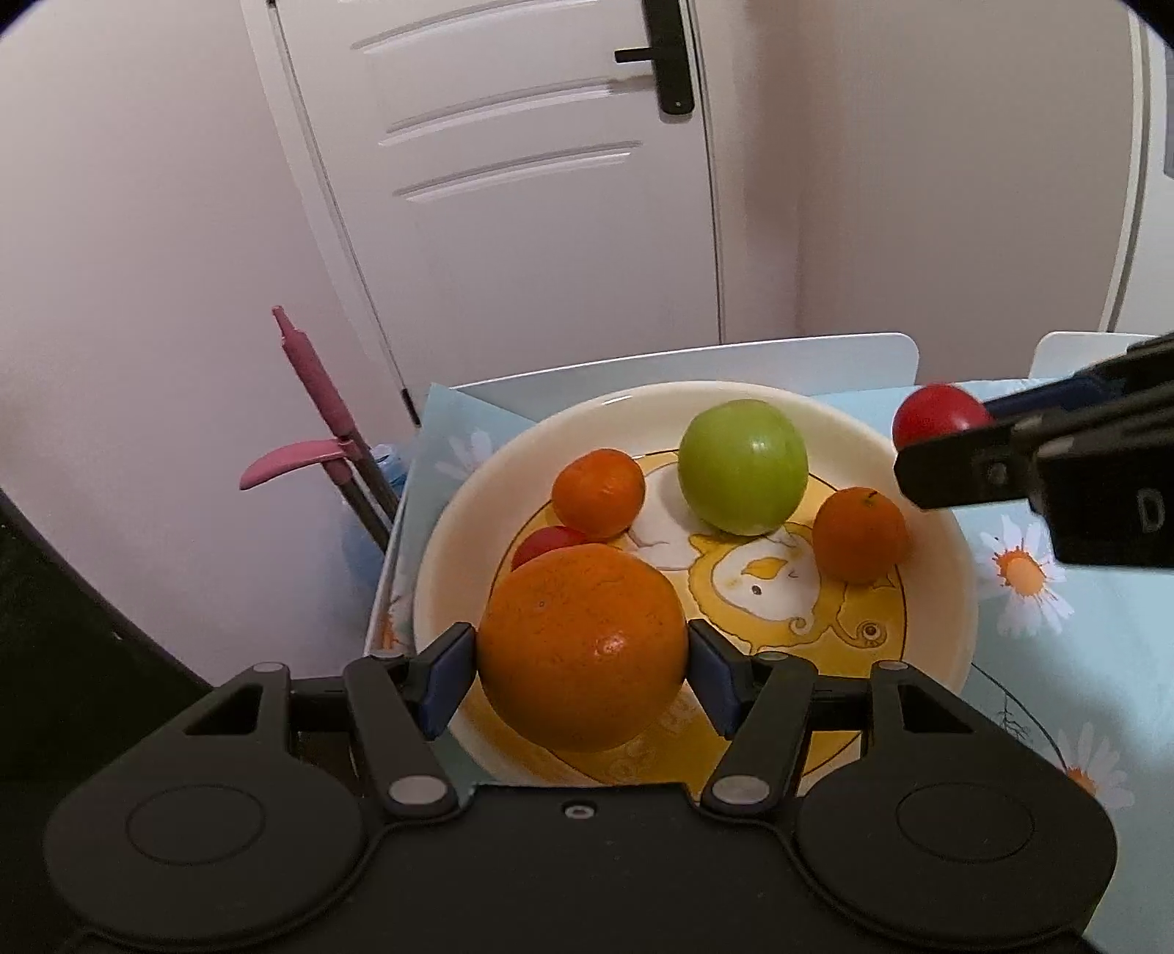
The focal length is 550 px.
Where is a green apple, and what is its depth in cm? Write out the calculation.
Location: (743, 455)
Endpoints: (731, 401), (754, 535)
Span in pixels = sqrt((754 - 731)^2 + (535 - 401)^2) = 136 px
True span: about 5.2 cm
Distance = focal length * true span / span in pixels = 550 * 5.2 / 136 = 21.0 cm
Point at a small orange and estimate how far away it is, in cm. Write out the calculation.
Location: (596, 494)
Endpoints: (577, 529), (622, 452)
Span in pixels = sqrt((622 - 577)^2 + (529 - 452)^2) = 89 px
True span: about 3.6 cm
Distance = focal length * true span / span in pixels = 550 * 3.6 / 89 = 22.2 cm
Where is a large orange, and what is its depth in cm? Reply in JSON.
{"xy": [580, 637], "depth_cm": 12.3}
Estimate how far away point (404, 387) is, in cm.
125.5
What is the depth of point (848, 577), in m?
0.18
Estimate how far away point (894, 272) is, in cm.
68.4
